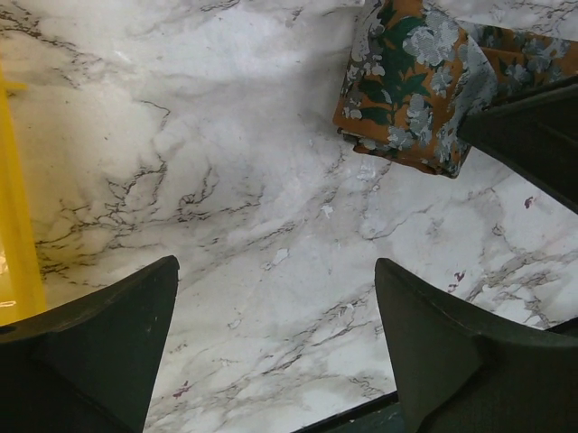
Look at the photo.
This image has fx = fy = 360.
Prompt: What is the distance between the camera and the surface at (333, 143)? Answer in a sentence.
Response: The distance from the camera to the surface at (333, 143) comes out to 8.3 inches.

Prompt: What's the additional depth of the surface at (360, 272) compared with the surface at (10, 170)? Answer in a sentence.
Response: From the camera, the surface at (360, 272) is more distant than the surface at (10, 170) by 4.2 inches.

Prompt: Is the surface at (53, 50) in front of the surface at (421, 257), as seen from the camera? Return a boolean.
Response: True

